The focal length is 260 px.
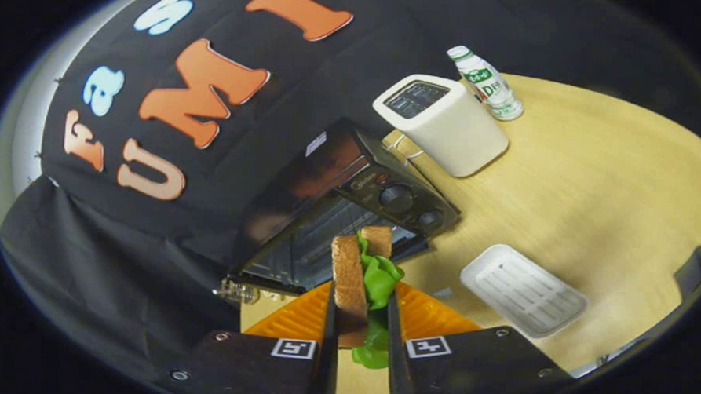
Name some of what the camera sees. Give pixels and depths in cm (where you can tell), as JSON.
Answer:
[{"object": "white toaster", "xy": [441, 126], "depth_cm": 31.8}, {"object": "empty white tray", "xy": [523, 290]}, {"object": "bottle", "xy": [484, 82], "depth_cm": 32.9}, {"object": "wooden table", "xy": [598, 185]}, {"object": "orange plate", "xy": [429, 315], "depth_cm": 9.7}, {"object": "sandwich", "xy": [363, 279], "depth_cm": 12.7}]

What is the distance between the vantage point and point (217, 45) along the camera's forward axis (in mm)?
528

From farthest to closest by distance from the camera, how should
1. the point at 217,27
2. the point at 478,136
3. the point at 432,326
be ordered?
the point at 217,27
the point at 478,136
the point at 432,326

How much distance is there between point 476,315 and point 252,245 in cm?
32.4

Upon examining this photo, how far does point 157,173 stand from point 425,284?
963 mm

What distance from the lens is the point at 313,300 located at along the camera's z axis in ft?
0.389

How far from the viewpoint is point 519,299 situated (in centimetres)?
21.7

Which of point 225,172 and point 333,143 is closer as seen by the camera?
point 333,143

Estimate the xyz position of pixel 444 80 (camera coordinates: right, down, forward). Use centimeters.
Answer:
(13.8, -19.9, 32.6)

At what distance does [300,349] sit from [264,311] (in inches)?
24.94

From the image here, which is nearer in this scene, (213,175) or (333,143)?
(333,143)

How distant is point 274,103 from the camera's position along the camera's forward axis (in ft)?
2.276

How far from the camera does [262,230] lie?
361 mm

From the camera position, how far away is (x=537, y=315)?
190 millimetres

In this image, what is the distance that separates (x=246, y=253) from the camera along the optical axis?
35.4 cm

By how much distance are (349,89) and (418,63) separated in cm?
23.4

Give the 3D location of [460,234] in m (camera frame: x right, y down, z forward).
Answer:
(0.157, 0.062, 0.342)

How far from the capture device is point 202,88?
611 millimetres
